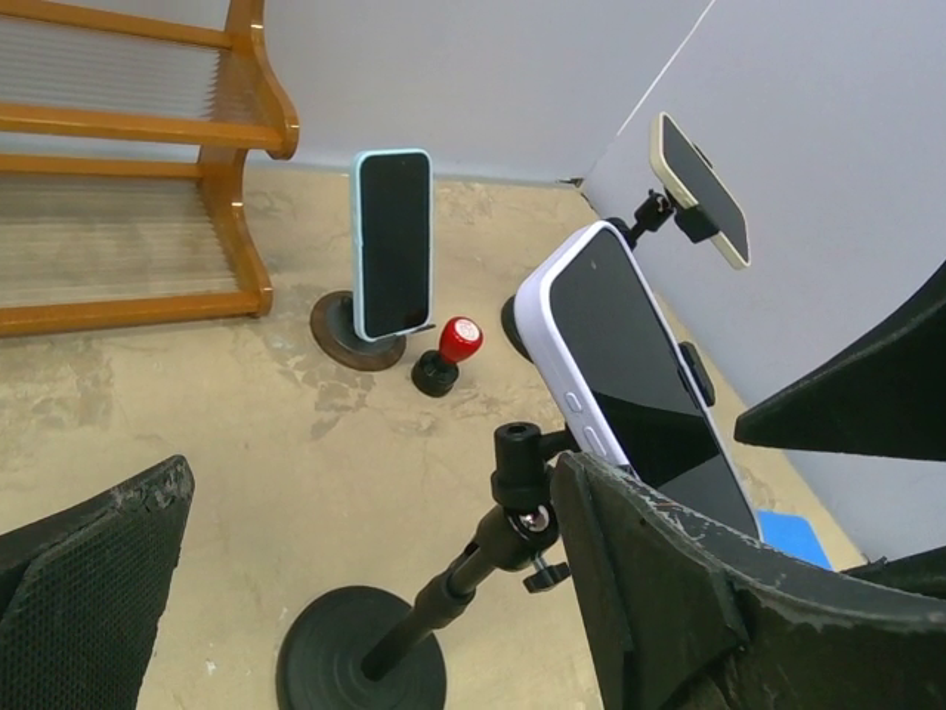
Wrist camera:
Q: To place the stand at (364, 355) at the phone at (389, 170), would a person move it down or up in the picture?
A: Up
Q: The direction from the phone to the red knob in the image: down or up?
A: Down
